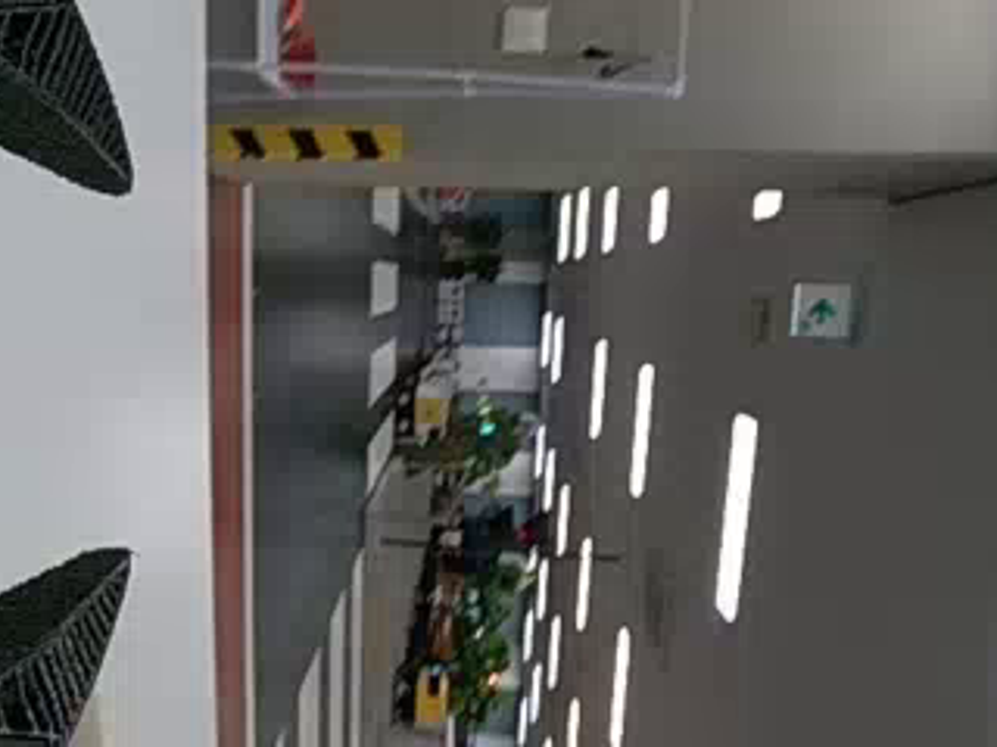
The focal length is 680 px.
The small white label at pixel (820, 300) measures 0.25 m across.
